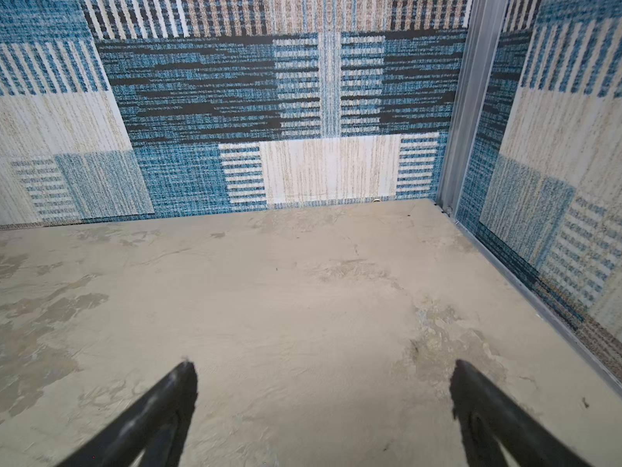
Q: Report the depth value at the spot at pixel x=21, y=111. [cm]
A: 42.7
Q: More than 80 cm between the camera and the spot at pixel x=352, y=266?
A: nope
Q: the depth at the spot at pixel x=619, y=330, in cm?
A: 24.5
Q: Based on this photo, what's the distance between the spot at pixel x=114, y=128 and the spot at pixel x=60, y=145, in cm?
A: 9.4
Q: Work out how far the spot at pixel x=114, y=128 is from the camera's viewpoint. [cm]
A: 44.4
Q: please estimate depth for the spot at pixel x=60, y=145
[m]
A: 0.452
